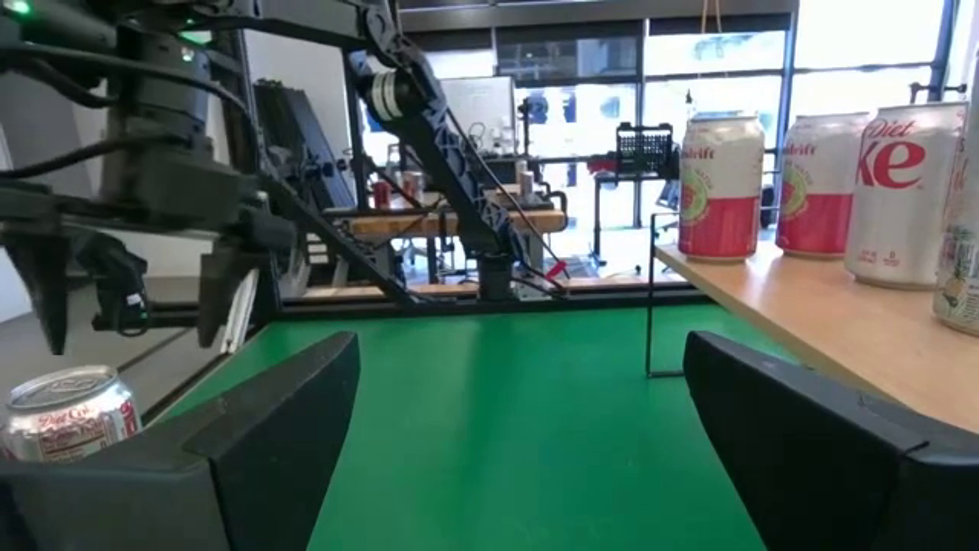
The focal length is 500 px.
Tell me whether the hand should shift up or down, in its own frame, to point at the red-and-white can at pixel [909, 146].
In the tool frame, pointing straight at the red-and-white can at pixel [909, 146] requires the gripper to move up.

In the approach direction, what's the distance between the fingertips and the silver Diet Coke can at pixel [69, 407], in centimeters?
Estimated 15.8 cm.

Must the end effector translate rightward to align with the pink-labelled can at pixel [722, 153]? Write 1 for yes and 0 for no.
1

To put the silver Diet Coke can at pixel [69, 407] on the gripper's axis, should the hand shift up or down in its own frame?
In gripper coordinates, the vertical direction toward the silver Diet Coke can at pixel [69, 407] is down.

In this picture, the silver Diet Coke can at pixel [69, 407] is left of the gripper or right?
It's left for the silver Diet Coke can at pixel [69, 407].

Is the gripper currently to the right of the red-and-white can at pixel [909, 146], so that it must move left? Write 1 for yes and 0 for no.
0

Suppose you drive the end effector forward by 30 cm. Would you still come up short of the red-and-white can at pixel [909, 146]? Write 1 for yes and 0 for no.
0

